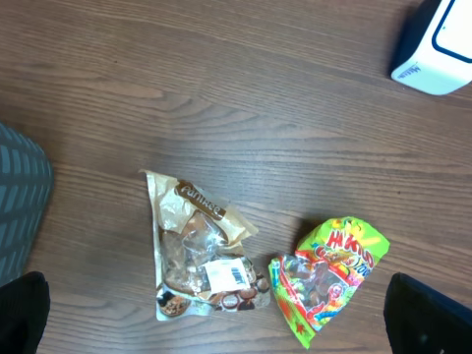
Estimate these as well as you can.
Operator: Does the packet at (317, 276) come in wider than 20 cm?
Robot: No.
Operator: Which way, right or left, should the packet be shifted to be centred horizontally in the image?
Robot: left
